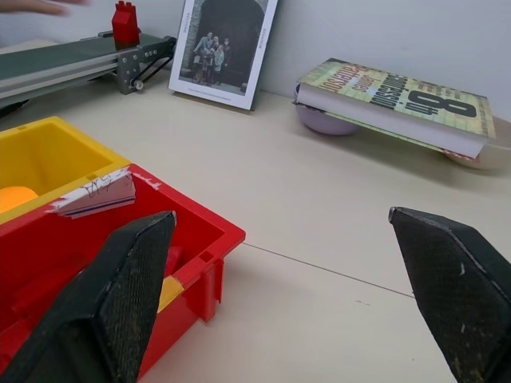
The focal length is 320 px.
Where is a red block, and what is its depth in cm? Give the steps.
Pixel: (124, 20)
Opposite edges: (112, 26), (137, 21)
Apparent size = sqrt((137 - 112)^2 + (26 - 21)^2) = 25 px
Actual size: about 4.3 cm
Distance = focal length * actual size / apparent size = 320 * 4.3 / 25 = 55.0 cm
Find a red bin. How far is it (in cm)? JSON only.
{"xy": [192, 240], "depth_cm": 24.1}
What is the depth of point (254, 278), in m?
0.282
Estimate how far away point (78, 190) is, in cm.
23.2
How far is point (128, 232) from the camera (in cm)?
7.8
